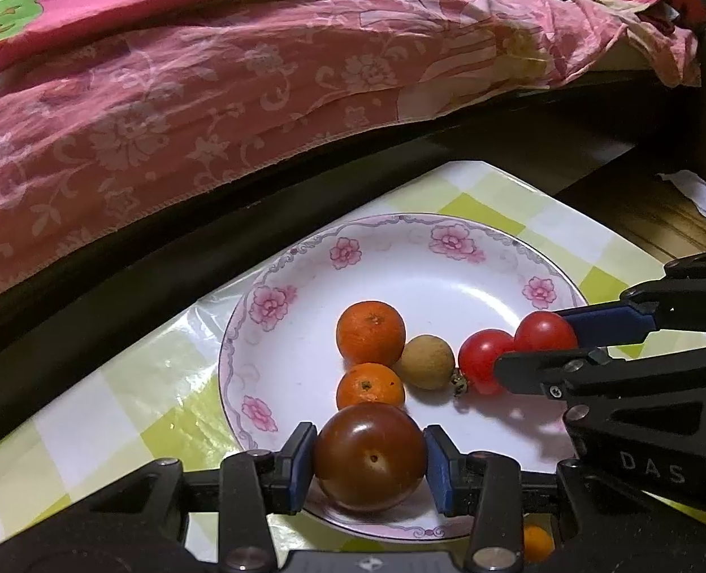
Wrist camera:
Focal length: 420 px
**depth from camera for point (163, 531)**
It's about 0.062 metres away.

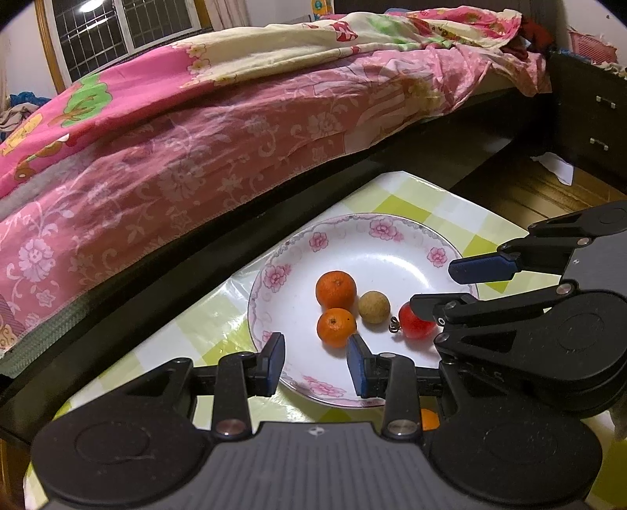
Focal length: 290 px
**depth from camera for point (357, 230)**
It's about 0.280 metres away.

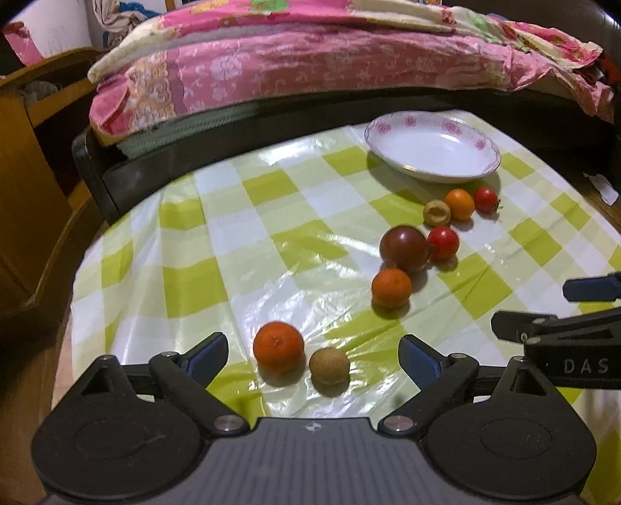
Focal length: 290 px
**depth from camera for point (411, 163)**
It's about 0.334 metres away.

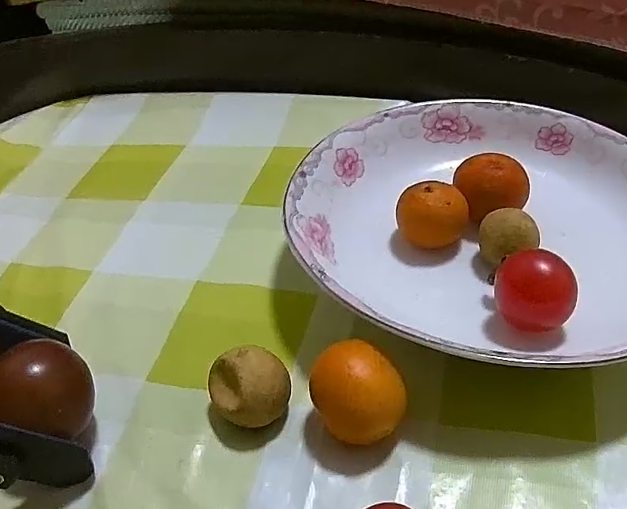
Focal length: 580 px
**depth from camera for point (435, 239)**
It's about 0.236 metres away.

